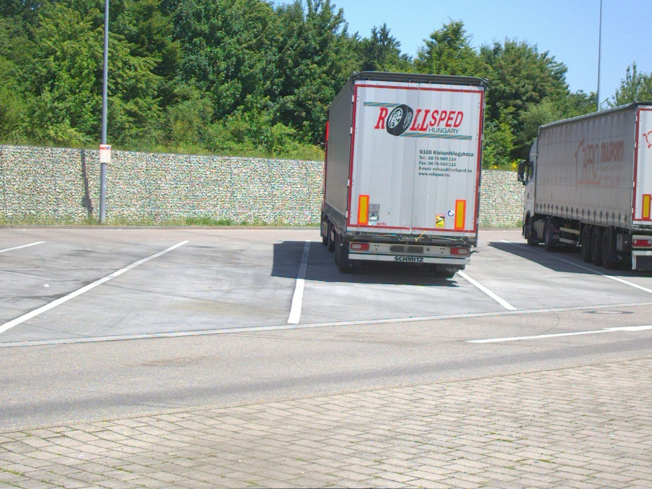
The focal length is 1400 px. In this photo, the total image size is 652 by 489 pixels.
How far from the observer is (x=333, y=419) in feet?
30.7

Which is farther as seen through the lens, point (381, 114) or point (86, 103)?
point (86, 103)

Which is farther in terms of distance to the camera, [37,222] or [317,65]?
[317,65]

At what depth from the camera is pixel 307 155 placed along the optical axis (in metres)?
57.4

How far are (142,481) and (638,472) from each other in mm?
2771

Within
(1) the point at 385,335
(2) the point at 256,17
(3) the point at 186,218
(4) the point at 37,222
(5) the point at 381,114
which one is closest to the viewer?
(1) the point at 385,335

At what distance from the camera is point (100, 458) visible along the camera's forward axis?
7790mm

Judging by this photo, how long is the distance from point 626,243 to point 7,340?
2136 centimetres

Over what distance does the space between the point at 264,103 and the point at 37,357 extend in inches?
1720

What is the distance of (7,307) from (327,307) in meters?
4.95

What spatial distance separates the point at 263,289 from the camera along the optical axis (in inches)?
954

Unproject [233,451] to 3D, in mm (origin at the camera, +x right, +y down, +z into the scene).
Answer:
(-536, 1192, 8093)

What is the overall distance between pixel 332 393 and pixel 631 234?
23752mm

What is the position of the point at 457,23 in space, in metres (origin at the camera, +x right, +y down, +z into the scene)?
(6.53, -10.96, 69.48)

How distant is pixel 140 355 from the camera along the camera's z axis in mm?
14612

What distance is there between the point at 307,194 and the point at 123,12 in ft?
33.4

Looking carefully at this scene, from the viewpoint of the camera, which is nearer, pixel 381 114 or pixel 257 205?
pixel 381 114

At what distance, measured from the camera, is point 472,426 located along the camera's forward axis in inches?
363

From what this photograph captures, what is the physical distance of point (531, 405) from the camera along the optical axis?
10250 mm

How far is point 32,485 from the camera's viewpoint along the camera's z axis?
6971mm

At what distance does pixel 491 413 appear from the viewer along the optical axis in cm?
981

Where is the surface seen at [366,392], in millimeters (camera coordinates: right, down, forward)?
(336, 1207, 11463)

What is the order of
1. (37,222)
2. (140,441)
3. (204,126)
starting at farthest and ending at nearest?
(204,126) > (37,222) > (140,441)
